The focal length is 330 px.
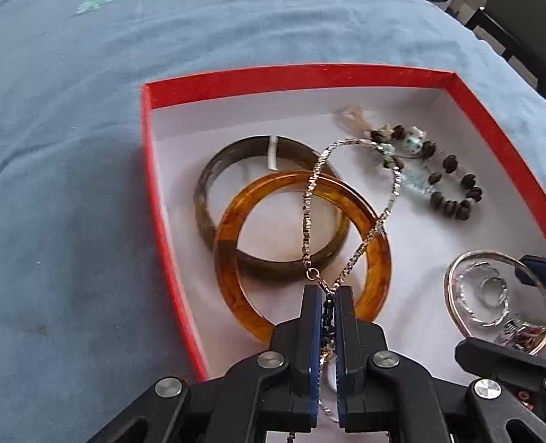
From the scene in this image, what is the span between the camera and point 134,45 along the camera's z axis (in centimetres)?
20.9

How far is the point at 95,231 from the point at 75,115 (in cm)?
8.4

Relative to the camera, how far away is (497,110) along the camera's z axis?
0.222 metres

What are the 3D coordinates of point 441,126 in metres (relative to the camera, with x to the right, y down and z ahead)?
(0.116, -0.067, 0.200)

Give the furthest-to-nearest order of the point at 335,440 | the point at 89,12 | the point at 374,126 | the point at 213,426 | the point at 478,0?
the point at 478,0 > the point at 89,12 > the point at 374,126 > the point at 335,440 > the point at 213,426

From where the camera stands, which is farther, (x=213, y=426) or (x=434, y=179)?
(x=434, y=179)

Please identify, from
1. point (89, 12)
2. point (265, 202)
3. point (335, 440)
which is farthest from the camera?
point (89, 12)

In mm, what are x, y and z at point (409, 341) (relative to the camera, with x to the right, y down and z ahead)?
(61, 56, 134)

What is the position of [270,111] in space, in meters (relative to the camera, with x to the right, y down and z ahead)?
(-0.003, -0.061, 0.174)

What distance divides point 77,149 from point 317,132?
13.8 centimetres

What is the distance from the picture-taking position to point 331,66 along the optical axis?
0.531ft

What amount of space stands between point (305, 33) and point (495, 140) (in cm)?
17.6

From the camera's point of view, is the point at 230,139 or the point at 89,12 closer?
the point at 230,139

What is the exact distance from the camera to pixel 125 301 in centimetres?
12.2

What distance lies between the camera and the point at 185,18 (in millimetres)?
238

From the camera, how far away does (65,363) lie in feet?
0.347

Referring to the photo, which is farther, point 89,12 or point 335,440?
point 89,12

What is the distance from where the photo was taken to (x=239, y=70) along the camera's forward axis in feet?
0.482

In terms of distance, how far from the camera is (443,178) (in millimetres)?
182

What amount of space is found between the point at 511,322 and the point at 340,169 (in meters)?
0.130

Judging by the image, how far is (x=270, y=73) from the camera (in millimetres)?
154

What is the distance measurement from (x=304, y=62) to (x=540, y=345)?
0.802ft
